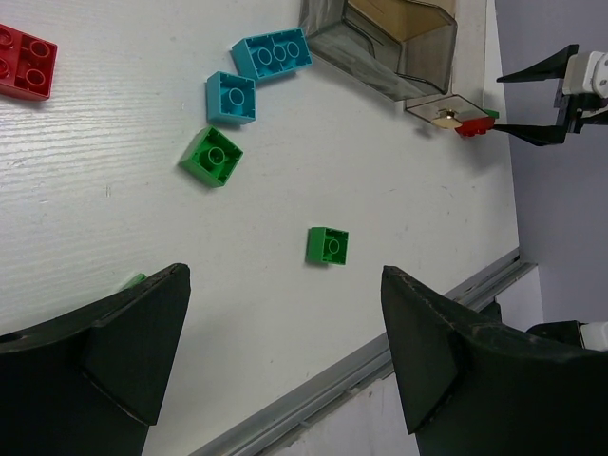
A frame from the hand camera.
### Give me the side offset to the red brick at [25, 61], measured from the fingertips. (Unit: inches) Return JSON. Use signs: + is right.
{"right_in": -5.7}

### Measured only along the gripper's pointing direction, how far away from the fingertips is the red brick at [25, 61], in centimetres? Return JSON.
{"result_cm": 11.8}

